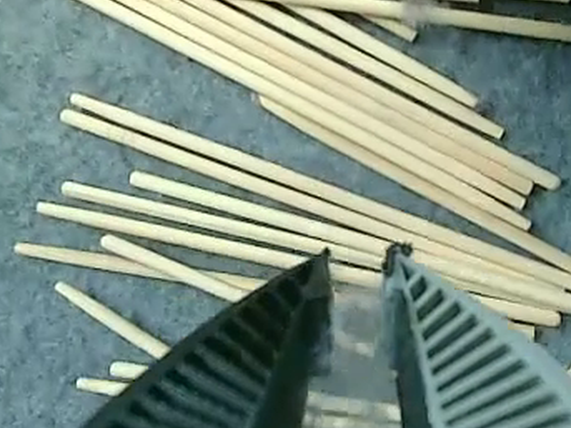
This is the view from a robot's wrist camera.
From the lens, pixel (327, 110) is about 26.4 cm away.
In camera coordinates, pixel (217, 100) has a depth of 27.7 cm.
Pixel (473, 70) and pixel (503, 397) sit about 17.7 cm from each other.
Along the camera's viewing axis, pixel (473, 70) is 25.1 cm out.
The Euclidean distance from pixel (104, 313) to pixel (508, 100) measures 16.9 cm.
